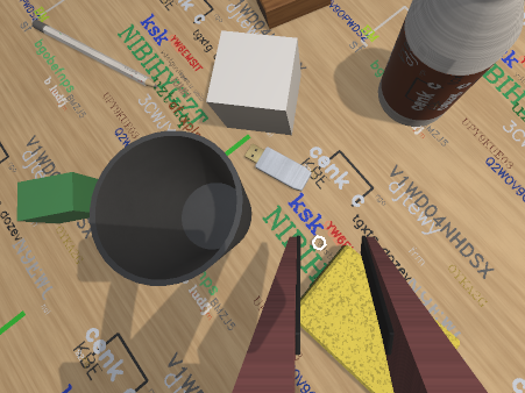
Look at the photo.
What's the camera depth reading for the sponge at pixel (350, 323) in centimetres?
21.5 centimeters.
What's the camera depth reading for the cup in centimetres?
24.0 centimeters.
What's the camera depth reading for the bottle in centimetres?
15.8 centimeters.
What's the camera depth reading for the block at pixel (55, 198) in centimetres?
23.0 centimeters.
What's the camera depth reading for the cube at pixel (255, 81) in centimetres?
22.7 centimeters.
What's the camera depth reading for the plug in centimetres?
26.0 centimeters.
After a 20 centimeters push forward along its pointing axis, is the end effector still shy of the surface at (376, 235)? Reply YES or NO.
NO.
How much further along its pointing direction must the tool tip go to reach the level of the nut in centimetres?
11.2 centimeters.
